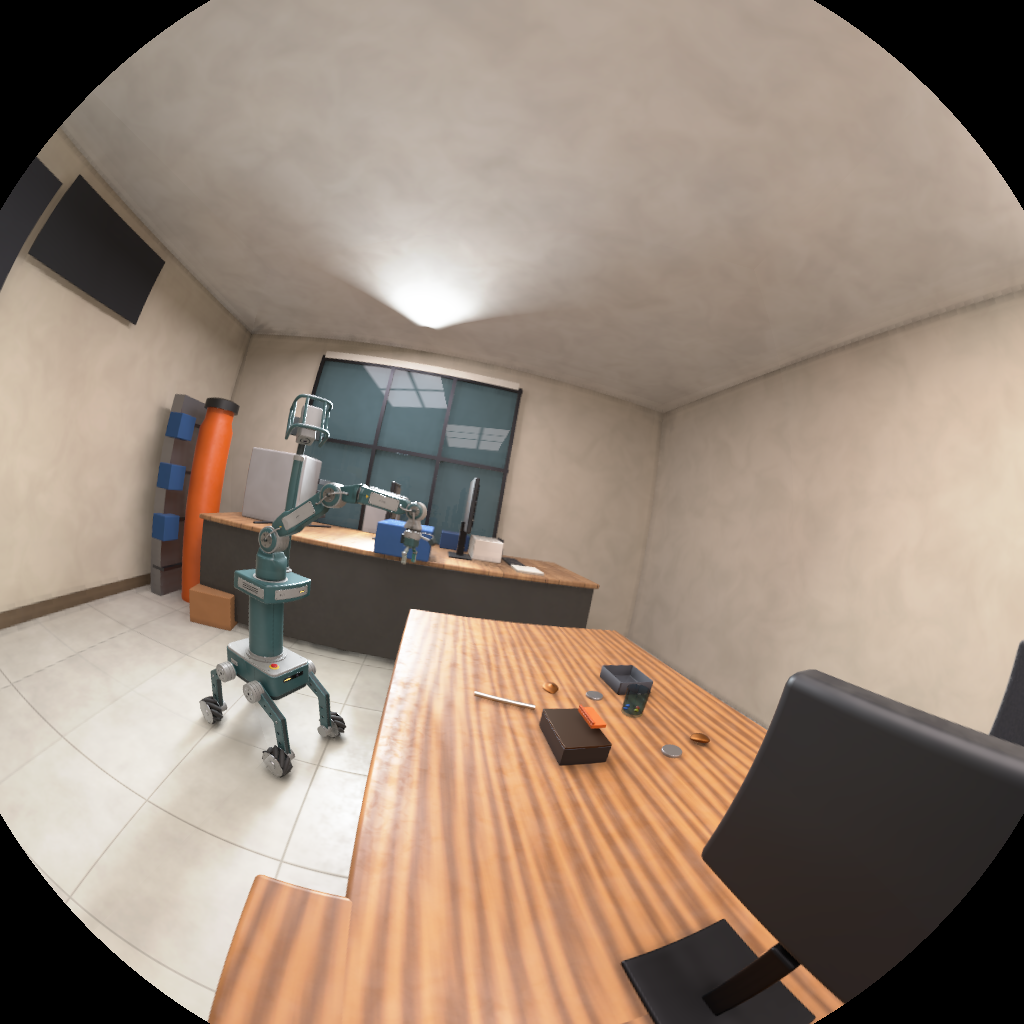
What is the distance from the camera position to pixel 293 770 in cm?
108.7

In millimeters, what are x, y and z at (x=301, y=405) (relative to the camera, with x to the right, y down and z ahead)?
(-2415, -1222, 3498)

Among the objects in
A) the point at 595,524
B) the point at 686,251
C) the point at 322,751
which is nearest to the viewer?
the point at 322,751

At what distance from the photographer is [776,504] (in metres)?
2.404

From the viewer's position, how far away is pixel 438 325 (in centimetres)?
311.5

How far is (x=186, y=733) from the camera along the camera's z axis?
950mm

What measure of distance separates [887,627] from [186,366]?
6.028 meters

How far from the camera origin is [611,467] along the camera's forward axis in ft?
13.863

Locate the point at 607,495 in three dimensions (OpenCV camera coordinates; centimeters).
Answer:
(115.3, -19.9, 421.9)

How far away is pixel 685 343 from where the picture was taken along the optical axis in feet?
8.490

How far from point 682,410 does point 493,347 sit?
7.801ft

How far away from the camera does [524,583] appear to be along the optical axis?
2.676m

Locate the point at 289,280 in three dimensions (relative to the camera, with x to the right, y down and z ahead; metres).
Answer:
(-1.968, -2.048, 2.272)

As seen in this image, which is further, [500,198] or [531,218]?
[531,218]

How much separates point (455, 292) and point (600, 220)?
1.397 meters

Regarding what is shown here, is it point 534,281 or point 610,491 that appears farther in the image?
point 610,491

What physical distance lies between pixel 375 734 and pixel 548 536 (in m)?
2.907

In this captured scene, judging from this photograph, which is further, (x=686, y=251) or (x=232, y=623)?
(x=232, y=623)

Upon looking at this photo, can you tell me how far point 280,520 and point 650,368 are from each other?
3404mm

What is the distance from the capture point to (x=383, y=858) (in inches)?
12.90

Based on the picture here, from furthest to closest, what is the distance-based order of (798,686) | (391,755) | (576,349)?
1. (576,349)
2. (391,755)
3. (798,686)

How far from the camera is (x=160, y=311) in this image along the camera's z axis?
166.4 centimetres

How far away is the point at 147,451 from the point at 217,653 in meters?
2.036
